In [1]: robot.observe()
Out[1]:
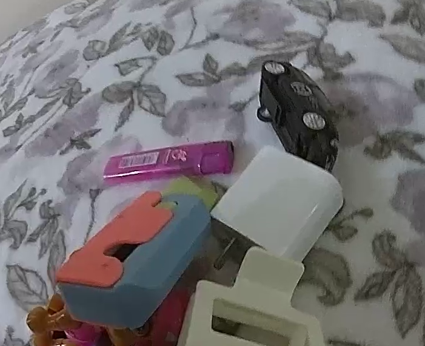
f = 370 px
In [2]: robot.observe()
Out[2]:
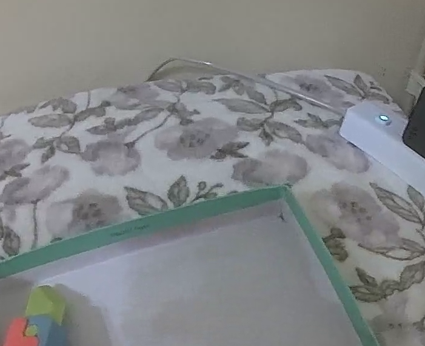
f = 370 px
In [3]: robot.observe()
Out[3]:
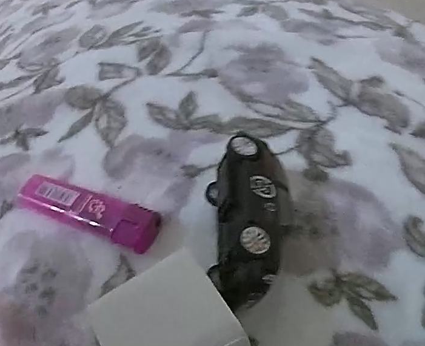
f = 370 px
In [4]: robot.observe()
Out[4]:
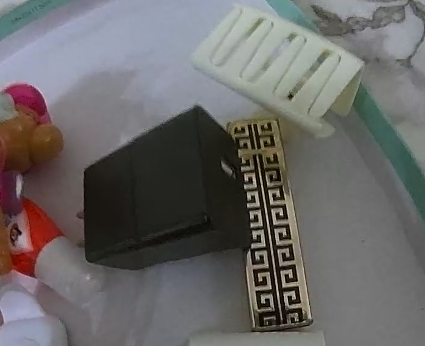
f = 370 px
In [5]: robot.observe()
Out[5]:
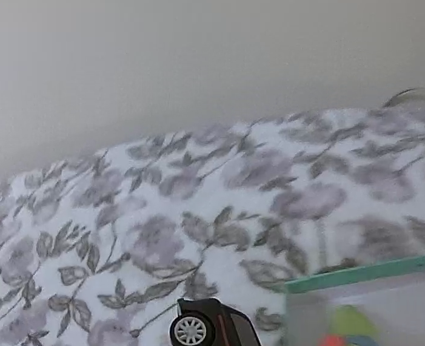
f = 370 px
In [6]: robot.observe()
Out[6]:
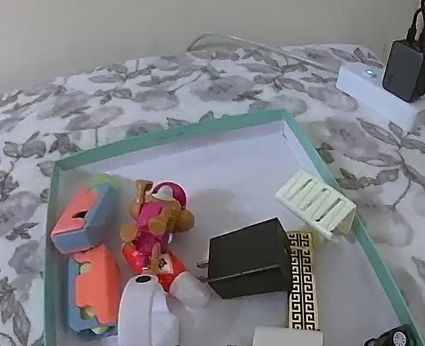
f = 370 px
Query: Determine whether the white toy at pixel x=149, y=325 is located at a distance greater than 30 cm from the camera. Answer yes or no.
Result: no
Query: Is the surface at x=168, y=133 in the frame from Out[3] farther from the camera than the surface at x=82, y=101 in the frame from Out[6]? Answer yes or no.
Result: no
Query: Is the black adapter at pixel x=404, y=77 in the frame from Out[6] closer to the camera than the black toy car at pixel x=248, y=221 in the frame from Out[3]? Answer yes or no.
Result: no
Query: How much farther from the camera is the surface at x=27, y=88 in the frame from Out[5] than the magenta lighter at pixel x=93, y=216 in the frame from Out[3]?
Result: 37.5 cm
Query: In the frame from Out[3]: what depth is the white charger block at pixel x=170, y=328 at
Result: 10.5 cm
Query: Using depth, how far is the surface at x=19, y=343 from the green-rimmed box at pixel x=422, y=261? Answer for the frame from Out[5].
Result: 37.7 cm
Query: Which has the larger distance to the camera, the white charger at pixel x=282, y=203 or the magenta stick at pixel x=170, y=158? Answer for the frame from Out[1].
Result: the magenta stick
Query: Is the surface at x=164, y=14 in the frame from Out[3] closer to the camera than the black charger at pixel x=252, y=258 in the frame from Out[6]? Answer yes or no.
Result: no
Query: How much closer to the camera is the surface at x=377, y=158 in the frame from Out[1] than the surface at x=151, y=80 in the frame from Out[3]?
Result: 7.1 cm
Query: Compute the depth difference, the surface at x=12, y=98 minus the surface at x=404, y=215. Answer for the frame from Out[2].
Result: 14.9 cm
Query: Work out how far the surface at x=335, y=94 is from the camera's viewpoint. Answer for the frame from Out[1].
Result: 20.3 cm
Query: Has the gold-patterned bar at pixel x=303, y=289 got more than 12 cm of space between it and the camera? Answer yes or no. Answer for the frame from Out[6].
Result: yes
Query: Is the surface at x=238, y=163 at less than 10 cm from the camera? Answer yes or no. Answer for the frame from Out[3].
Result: no
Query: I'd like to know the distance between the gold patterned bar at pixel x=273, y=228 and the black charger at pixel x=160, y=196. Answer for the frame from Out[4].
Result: 4.1 cm
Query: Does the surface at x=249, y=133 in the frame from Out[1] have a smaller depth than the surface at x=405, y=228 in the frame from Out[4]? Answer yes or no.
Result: no
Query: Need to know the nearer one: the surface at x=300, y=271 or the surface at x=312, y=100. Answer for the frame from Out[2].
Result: the surface at x=300, y=271
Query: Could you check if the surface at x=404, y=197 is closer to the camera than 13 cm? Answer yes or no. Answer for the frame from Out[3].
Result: no
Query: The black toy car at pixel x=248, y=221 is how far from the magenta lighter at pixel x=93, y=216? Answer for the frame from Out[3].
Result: 7.1 cm
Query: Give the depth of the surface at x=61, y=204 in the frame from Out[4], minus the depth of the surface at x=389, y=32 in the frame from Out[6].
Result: -40.9 cm
